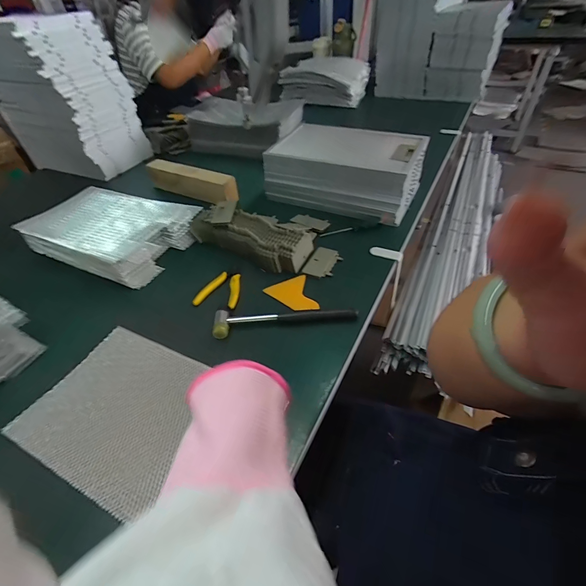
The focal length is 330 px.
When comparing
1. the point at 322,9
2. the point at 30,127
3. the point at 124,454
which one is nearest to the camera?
the point at 124,454

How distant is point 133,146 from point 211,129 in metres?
0.25

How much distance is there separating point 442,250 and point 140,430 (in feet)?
2.51

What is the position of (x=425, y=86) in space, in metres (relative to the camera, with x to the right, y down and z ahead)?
(0.530, -0.828, 1.308)

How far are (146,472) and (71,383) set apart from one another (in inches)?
7.97

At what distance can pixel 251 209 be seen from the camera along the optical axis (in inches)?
34.57

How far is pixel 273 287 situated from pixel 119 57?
57.69 inches

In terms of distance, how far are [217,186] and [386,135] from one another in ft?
1.38

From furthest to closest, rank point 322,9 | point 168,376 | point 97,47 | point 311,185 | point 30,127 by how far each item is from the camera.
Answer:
point 322,9, point 30,127, point 97,47, point 311,185, point 168,376

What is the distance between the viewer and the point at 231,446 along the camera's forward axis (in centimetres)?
14.7

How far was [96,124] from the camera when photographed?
0.92 meters

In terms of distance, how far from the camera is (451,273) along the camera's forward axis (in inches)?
32.67

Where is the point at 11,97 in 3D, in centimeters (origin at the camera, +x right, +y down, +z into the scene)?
(-81.9, -56.8, 94.7)

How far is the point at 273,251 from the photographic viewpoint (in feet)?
2.02

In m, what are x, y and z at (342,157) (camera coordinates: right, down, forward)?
(0.127, -0.348, 0.838)

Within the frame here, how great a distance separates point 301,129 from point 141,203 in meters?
0.46

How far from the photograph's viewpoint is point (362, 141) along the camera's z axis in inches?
31.70

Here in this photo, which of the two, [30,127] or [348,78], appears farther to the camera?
[348,78]

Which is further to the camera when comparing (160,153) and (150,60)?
(150,60)

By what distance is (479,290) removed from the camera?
11.34 inches

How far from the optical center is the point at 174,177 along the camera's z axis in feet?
2.81

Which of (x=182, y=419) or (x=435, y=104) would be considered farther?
(x=435, y=104)

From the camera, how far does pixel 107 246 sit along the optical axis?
63.5cm
